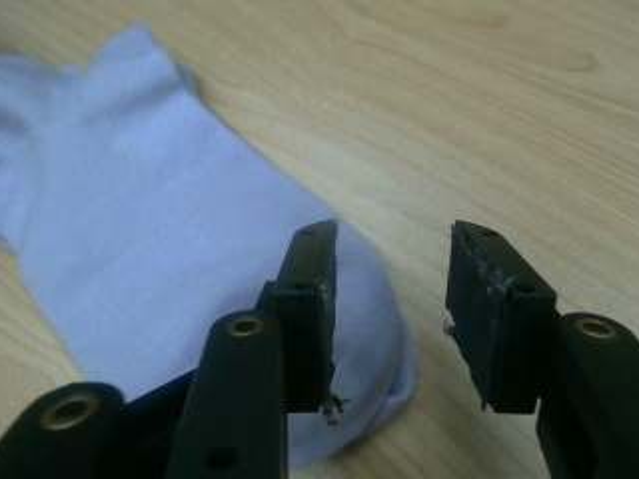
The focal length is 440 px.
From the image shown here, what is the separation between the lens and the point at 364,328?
105mm

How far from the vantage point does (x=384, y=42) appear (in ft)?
0.604

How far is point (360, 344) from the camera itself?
0.331 feet

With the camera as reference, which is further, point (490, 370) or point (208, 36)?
point (208, 36)

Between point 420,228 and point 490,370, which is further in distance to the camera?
point 420,228

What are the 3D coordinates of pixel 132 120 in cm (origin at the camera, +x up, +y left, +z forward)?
(4.1, 6.5, 15.6)

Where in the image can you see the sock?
[126,230]

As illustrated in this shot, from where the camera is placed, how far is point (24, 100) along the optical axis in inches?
6.62

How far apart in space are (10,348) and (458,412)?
0.463 ft

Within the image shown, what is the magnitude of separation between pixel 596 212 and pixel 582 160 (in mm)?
21

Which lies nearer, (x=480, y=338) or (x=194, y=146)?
(x=480, y=338)

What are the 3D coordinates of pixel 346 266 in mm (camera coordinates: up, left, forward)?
(-8, -8, 126)

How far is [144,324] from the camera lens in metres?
0.123

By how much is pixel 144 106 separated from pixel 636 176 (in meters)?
0.174

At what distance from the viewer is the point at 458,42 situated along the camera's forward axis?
7.05 inches

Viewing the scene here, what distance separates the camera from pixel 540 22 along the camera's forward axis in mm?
179

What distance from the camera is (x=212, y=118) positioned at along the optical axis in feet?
0.539

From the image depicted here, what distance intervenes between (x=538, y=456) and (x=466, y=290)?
6.1 cm
